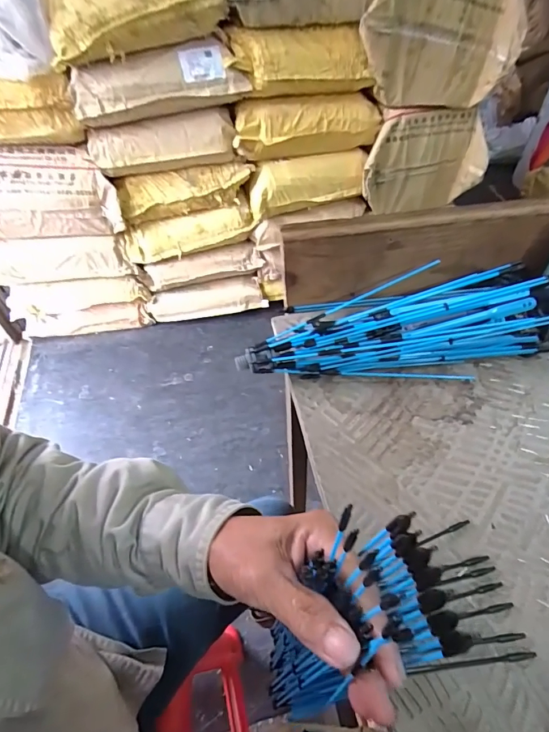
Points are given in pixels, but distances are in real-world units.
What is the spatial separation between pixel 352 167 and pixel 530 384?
107.9 centimetres

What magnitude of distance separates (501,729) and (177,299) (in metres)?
1.411

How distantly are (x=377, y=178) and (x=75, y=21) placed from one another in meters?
0.846

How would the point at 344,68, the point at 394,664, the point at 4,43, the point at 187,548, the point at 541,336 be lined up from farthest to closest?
the point at 344,68
the point at 4,43
the point at 541,336
the point at 187,548
the point at 394,664

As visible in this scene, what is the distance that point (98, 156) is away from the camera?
1.169 metres

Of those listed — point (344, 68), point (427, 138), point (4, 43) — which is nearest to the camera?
point (4, 43)

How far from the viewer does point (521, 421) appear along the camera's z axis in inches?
13.91

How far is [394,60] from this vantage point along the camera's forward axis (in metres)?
1.056

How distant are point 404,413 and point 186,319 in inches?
48.92

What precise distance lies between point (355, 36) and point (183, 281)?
0.830 m

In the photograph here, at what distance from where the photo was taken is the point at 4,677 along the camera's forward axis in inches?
8.02

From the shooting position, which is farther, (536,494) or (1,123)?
(1,123)

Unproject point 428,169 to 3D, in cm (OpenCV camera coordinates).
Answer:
(50.2, -62.6, 131.2)

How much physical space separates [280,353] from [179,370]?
1063mm

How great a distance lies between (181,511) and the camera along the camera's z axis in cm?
25.1

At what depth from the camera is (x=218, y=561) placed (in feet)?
0.710

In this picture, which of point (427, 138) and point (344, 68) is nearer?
point (344, 68)

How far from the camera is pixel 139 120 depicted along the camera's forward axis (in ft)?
3.659

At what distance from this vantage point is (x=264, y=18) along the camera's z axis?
3.428 feet

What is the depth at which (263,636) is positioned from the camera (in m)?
0.846

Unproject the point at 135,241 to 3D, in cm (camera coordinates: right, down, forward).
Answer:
(-42.6, -37.8, 133.1)

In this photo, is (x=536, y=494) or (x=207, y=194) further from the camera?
(x=207, y=194)

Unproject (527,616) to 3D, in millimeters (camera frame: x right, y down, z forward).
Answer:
(175, 173, 248)
